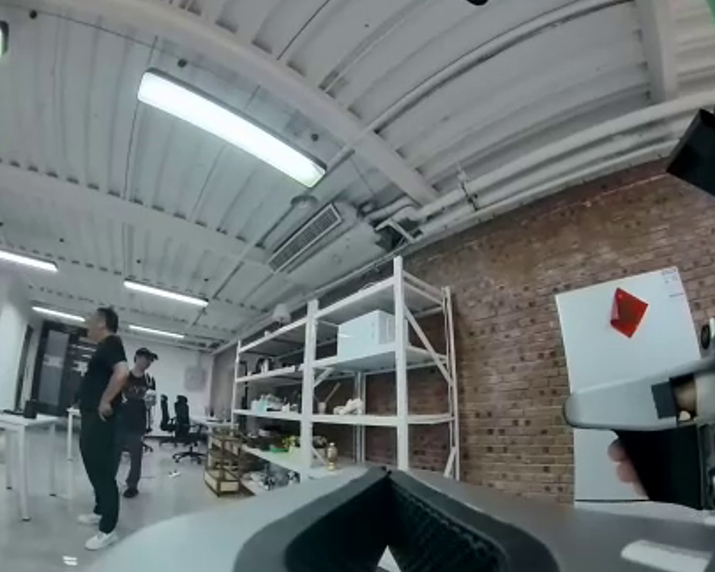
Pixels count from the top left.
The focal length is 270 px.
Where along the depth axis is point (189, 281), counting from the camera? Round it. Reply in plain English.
From where the picture was taken, point (189, 281) is about 4.0 m away.
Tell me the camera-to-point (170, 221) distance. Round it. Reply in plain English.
From the lens, point (170, 221) is about 2.6 m away.
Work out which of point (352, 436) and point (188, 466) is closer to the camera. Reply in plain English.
Out of point (352, 436) and point (188, 466), closest to the camera is point (352, 436).
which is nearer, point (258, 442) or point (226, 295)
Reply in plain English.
Weighing point (258, 442) against point (226, 295) for camera distance, the nearer is point (258, 442).
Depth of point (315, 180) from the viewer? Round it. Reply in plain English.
The camera sees point (315, 180) at a depth of 1.8 m.
